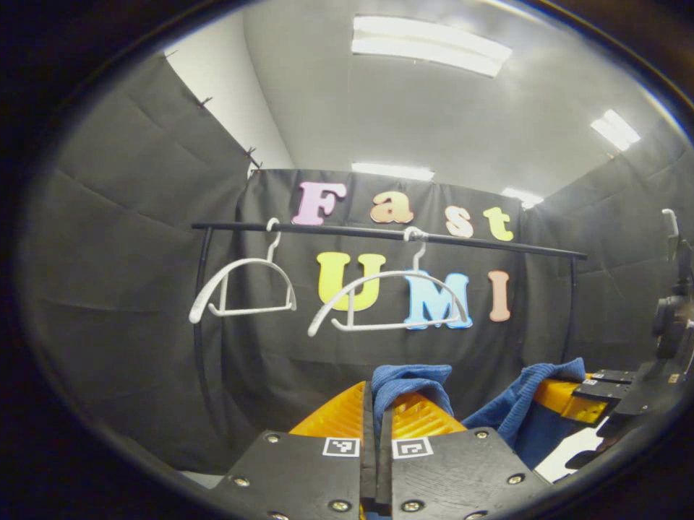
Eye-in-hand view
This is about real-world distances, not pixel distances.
(1) Tell me the distance between the spot at pixel 480,165 and the spot at pixel 353,121. No need to be exact.
Solution: Roughly 1.6 meters.
(2) Tell me the distance between the spot at pixel 274,104 and the spot at pixel 233,139. No need to be exact.
Solution: Roughly 1.5 meters.
(3) Tell me the distance between the spot at pixel 330,115 and the spot at pixel 237,377. No need to be exact.
Solution: Roughly 2.8 meters.
(4) Depth of the spot at pixel 480,165 from the viewer? No need to be exact.
Solution: Roughly 2.3 meters.
